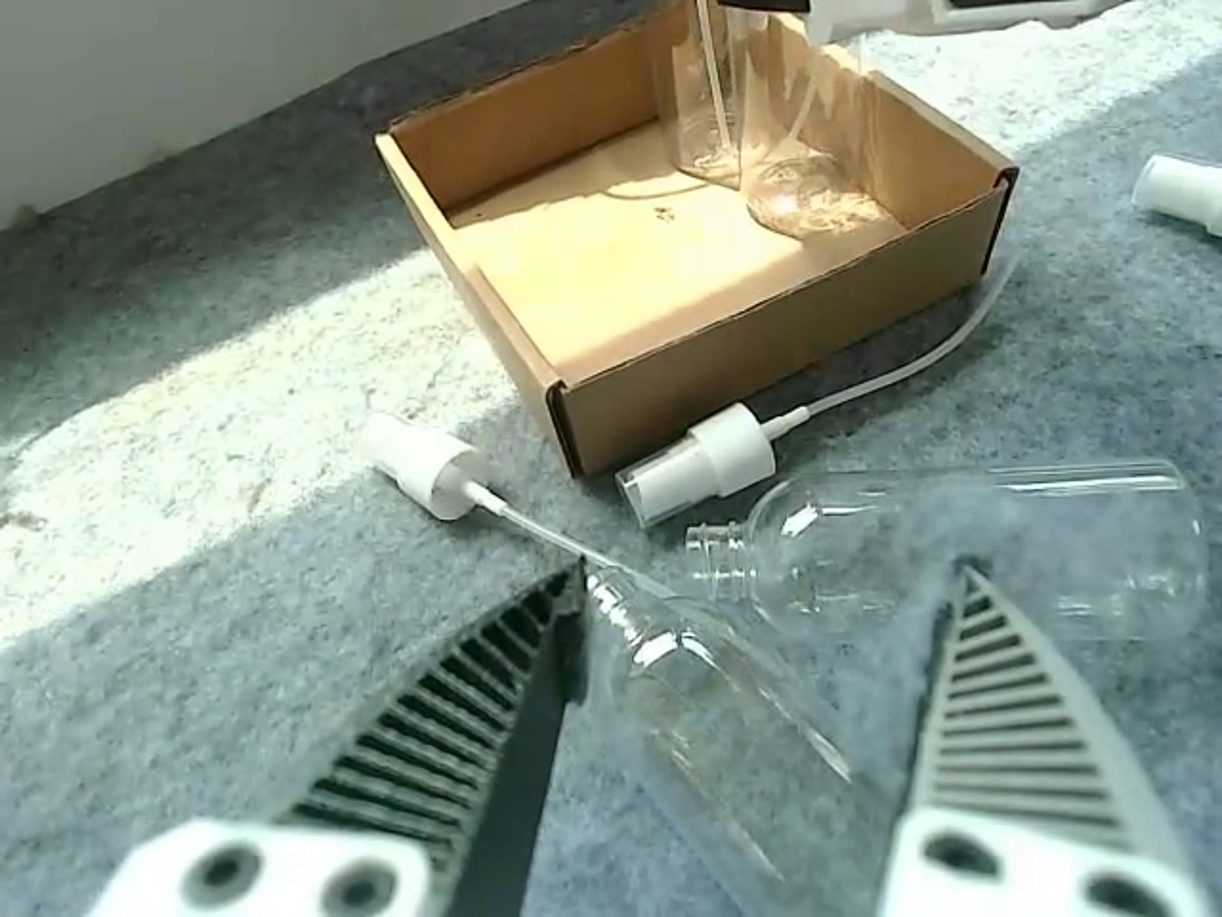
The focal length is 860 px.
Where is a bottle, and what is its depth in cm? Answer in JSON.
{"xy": [1096, 545], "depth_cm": 22.0}
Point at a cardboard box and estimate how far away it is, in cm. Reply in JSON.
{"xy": [621, 281], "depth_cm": 30.6}
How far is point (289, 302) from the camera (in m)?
0.329
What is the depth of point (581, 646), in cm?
12.7
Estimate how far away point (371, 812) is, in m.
0.086
